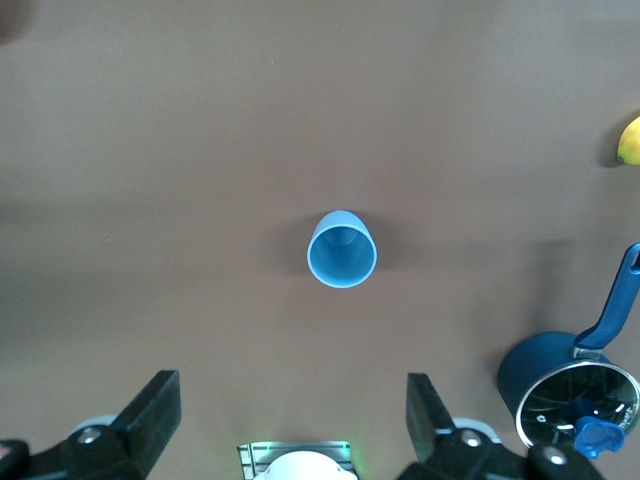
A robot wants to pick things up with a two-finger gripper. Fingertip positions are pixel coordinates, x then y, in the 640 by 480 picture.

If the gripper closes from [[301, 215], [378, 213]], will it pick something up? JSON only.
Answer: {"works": false, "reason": "slips"}

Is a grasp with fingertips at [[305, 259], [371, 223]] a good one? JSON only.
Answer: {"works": true}

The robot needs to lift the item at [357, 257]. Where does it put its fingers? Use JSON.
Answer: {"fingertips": [[303, 250], [379, 246]]}

